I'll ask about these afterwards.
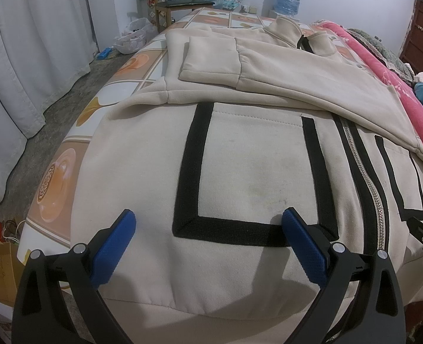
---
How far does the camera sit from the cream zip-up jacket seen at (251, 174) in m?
0.130 m.
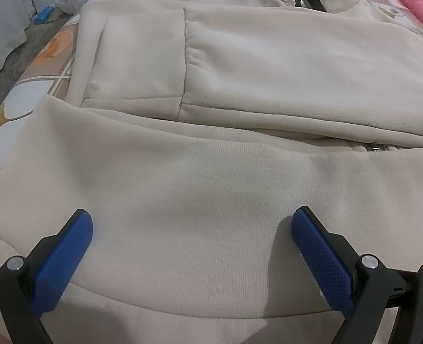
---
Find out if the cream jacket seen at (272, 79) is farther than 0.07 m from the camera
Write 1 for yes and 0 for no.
1
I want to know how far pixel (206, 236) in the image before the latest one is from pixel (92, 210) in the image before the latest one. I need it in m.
0.081 m.
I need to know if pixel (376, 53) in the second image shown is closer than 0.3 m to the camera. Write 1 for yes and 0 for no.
1
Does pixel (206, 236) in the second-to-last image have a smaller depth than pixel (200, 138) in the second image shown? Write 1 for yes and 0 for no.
1
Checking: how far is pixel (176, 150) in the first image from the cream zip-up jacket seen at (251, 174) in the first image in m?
0.059 m.
